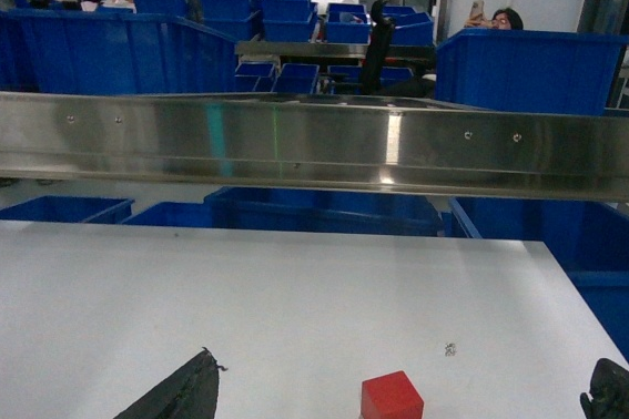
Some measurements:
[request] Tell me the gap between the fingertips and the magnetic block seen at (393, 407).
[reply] 8.9 inches
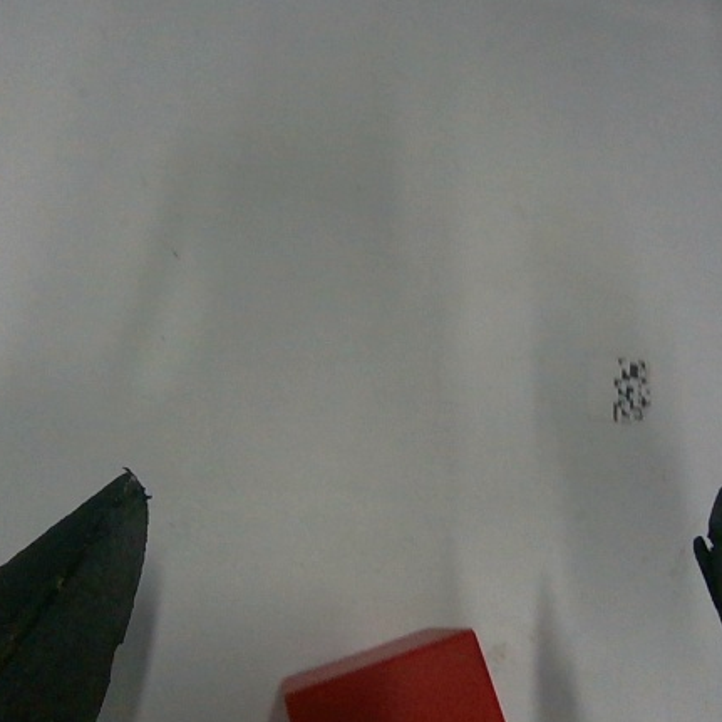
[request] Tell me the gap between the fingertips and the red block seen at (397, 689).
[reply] 1.7 inches
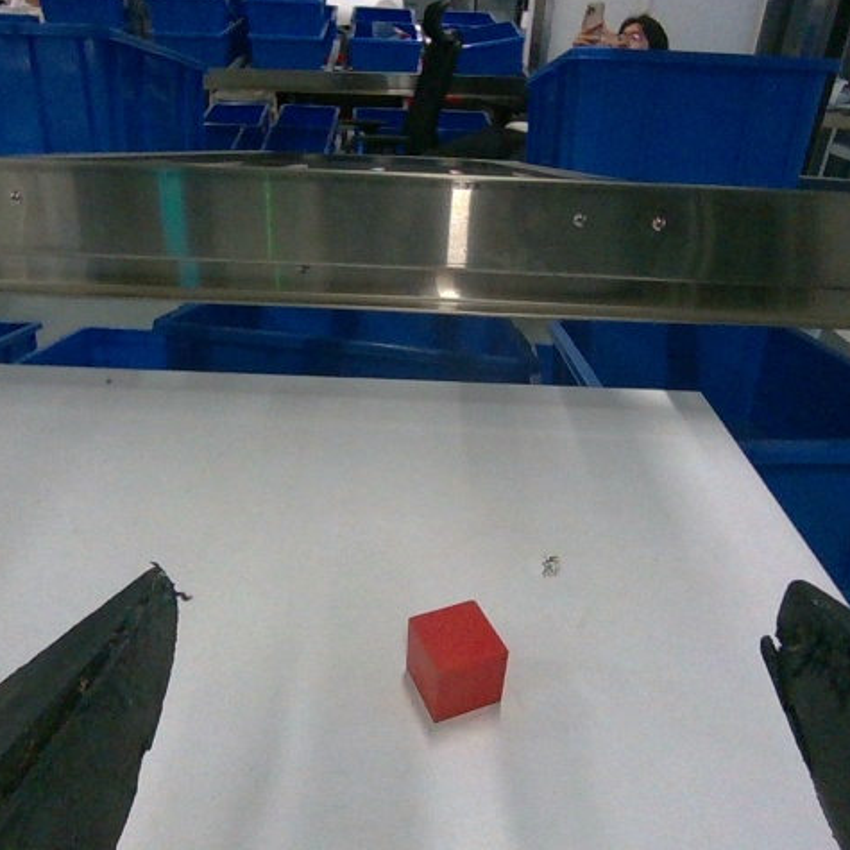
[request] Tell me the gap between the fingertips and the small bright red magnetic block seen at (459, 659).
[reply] 8.9 inches
